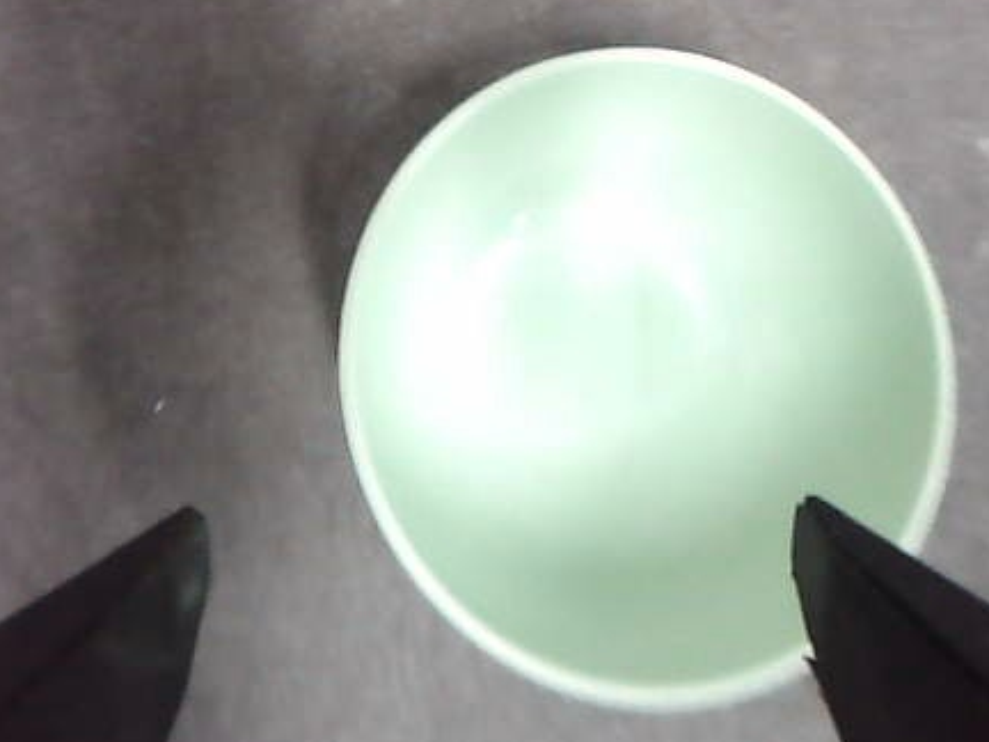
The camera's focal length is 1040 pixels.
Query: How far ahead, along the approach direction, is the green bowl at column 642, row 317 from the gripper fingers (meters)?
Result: 0.147 meters.
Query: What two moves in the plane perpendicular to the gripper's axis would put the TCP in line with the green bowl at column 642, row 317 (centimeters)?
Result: Right: 3.5 centimeters / down: 3.3 centimeters.
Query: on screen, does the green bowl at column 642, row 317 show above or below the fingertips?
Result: Above.
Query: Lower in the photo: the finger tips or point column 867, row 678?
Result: Point column 867, row 678.
